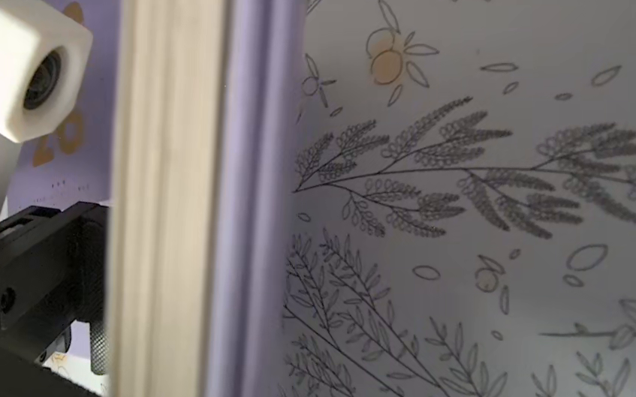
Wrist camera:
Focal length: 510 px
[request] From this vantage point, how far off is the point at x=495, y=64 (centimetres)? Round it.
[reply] The point at x=495, y=64 sits about 15 centimetres away.
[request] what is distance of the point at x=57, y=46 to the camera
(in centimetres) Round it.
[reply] It's 13 centimetres away.
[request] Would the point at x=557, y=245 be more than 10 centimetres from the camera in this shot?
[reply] Yep.
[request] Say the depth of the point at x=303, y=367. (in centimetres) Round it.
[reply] Roughly 19 centimetres.
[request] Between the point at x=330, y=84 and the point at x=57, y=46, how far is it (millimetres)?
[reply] The distance is about 92 millimetres.
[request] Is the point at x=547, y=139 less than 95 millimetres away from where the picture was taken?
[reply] Nope.
